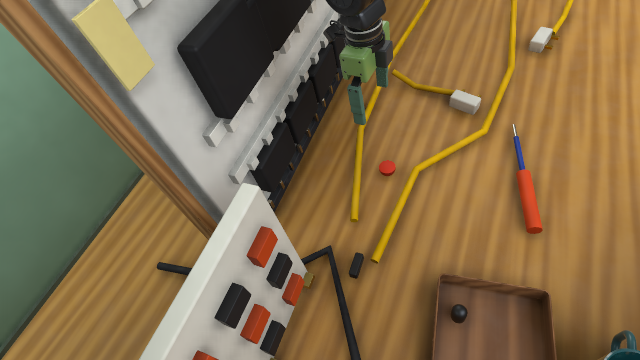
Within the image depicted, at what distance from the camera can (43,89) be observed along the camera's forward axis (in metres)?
1.446

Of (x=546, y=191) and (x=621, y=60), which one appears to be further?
(x=621, y=60)

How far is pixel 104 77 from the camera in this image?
44.7cm

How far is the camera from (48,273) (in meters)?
1.599

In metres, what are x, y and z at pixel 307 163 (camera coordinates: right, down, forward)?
(-0.033, -0.043, 0.941)

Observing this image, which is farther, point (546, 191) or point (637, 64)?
point (637, 64)

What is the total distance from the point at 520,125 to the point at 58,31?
0.917 m

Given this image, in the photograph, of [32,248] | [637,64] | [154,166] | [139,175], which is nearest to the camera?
[154,166]

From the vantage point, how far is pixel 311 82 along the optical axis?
0.857 m

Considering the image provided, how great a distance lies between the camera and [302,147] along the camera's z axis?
925 mm

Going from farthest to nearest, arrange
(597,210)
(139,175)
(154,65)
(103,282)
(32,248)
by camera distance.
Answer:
(139,175) → (32,248) → (103,282) → (597,210) → (154,65)

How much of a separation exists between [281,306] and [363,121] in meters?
0.379

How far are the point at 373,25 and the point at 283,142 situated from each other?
1.022 feet

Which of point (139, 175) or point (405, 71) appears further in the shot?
point (139, 175)

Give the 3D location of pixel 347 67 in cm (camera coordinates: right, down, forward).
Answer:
(4.7, -19.2, 61.6)

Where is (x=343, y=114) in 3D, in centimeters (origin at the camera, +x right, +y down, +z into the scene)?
(6.7, -18.6, 102.4)

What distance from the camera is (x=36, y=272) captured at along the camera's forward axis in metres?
1.551

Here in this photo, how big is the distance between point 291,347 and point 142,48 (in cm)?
55.6

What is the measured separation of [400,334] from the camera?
65.4 cm

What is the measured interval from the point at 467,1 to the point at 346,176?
0.822 metres

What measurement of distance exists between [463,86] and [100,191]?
5.521 ft

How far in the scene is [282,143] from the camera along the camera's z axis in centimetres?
78.0

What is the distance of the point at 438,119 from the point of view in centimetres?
94.3
